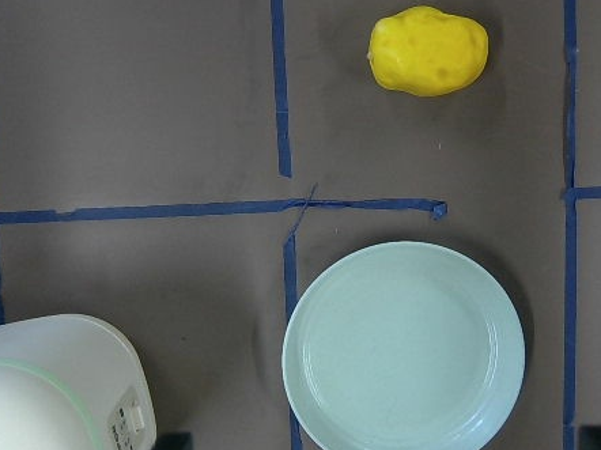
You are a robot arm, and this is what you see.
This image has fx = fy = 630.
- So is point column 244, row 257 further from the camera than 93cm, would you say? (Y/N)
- N
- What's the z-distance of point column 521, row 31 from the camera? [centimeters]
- 50.5cm
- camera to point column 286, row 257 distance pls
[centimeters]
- 53.7cm
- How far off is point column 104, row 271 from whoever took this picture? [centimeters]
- 54.2cm
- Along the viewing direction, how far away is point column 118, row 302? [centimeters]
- 54.6cm
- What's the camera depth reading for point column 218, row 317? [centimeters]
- 54.5cm
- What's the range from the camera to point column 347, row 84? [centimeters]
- 51.5cm
